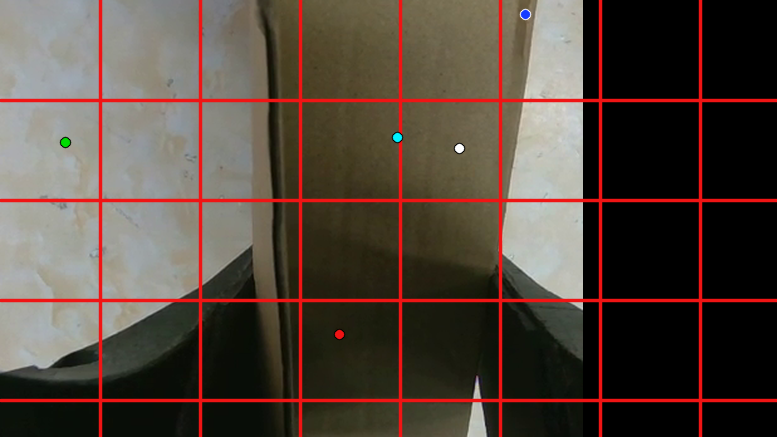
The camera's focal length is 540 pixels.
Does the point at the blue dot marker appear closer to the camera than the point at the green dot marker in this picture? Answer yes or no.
yes
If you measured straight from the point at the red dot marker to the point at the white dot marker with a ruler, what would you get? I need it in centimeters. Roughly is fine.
roughly 5 centimeters
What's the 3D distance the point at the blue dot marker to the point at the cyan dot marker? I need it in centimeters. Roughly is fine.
roughly 3 centimeters
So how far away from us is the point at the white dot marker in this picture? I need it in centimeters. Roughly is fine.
roughly 10 centimeters
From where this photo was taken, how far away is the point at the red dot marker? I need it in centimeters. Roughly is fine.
roughly 11 centimeters
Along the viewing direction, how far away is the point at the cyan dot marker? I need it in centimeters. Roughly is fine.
roughly 10 centimeters
